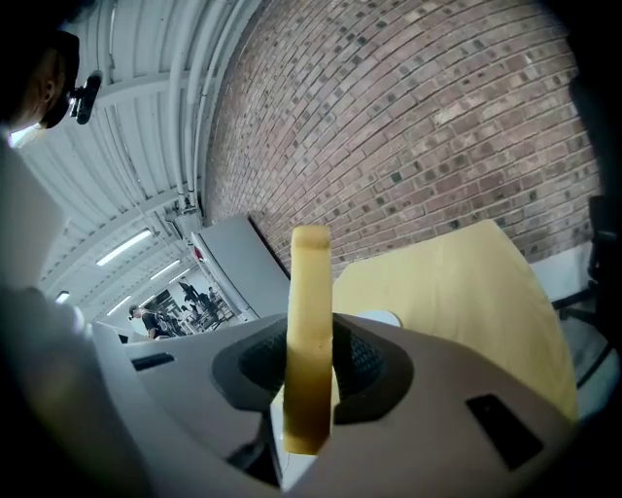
what's the real distance the bread at [308, 332] to the spot at pixel [397, 151] Answer: 72.8 cm
the depth at the bread at [308, 332]? Answer: 8.0 cm
How far is the spot at pixel [407, 139] from where the picture was taken? Answer: 46.4 cm
Could you check if the spot at pixel [401, 204] is closer to the camera than 30 cm? Answer: No
Need to know if the spot at pixel [397, 151] is further from the camera than the spot at pixel [195, 311]. Answer: No
Say the depth of the spot at pixel [326, 208]. Answer: 91.7 cm
How far do you reckon the spot at pixel [357, 160] is from the spot at pixel [326, 208]? Answer: 35.4 cm
